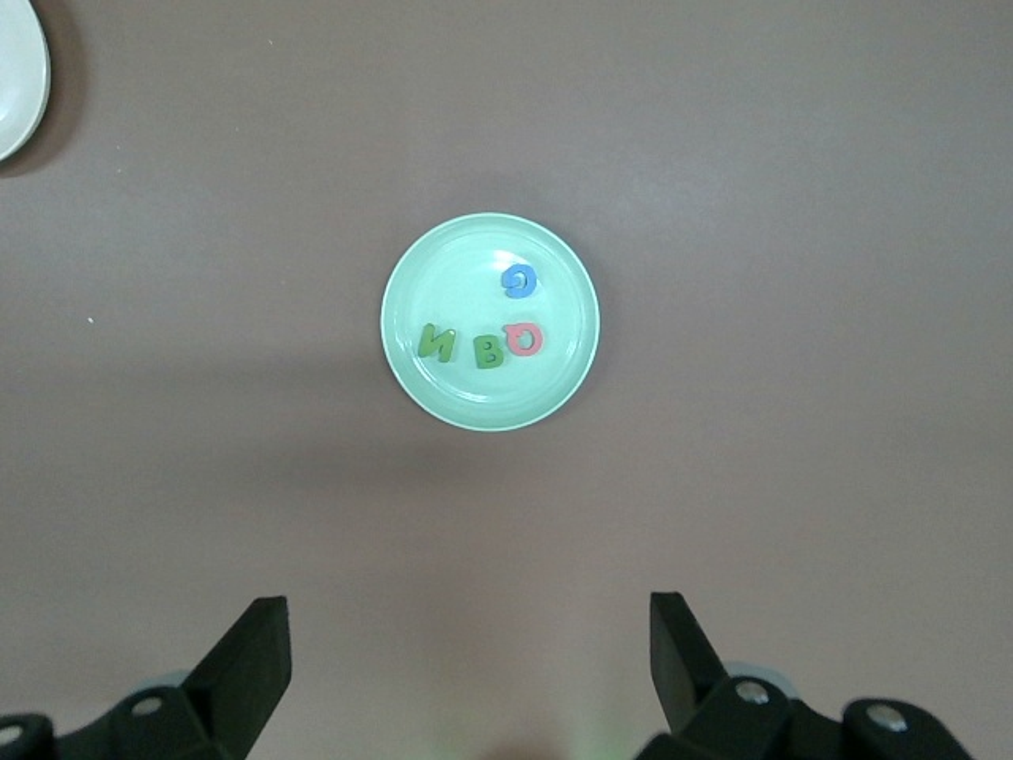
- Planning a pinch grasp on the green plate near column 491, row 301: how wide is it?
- 19.7 centimetres
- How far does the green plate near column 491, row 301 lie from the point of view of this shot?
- 57.2 centimetres
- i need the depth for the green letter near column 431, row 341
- 57.7 centimetres
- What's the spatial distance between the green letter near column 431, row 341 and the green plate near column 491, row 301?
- 6.8 centimetres
